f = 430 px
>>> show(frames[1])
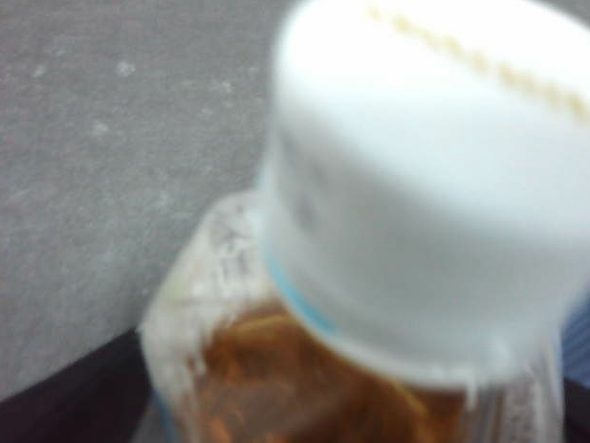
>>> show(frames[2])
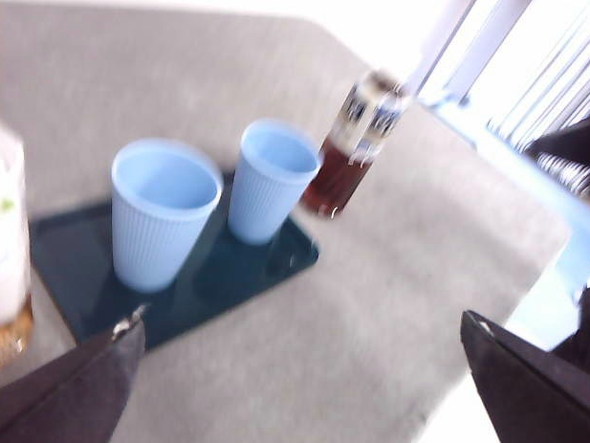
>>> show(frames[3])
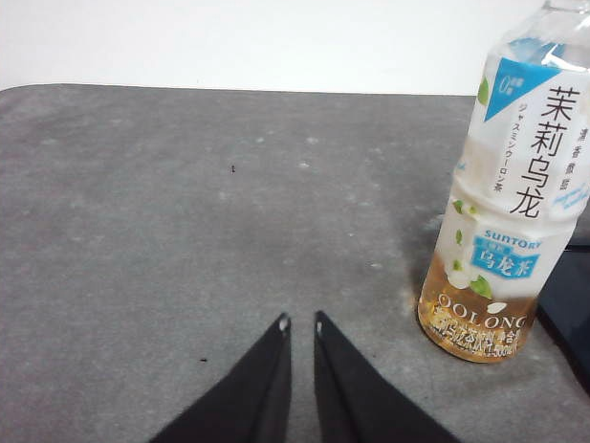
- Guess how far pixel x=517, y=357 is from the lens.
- Somewhere near 26.4 cm.
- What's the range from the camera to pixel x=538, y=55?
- 17.0 cm, roughly.
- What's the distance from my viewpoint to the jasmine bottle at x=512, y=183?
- Looks like 19.5 cm.
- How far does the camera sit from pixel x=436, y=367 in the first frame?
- The camera is 24.1 cm from pixel x=436, y=367 in the first frame.
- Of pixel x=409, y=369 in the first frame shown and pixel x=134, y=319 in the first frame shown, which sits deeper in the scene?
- The farther one is pixel x=409, y=369 in the first frame shown.
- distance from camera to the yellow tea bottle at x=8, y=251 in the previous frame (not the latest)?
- I'd say 26.6 cm.
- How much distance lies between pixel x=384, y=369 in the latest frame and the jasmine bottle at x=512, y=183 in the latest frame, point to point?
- Around 12.8 cm, point to point.
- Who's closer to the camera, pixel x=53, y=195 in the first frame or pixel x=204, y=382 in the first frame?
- Pixel x=204, y=382 in the first frame is nearer.
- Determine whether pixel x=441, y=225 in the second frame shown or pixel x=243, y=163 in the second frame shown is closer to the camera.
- It looks like pixel x=243, y=163 in the second frame shown is nearer.
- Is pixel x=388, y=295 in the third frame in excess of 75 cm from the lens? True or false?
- False.
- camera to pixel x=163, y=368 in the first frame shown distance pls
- Looks like 13.0 cm.
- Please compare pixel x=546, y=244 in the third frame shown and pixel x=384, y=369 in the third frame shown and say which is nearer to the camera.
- It looks like pixel x=546, y=244 in the third frame shown is nearer.
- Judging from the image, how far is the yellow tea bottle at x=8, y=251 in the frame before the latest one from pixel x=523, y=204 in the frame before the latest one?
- 83.6 cm
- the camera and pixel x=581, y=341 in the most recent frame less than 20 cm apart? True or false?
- False.
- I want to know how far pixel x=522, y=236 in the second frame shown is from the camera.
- 74.1 cm, roughly.
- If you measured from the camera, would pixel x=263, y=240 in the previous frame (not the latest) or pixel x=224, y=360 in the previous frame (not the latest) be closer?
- I'd say pixel x=224, y=360 in the previous frame (not the latest).
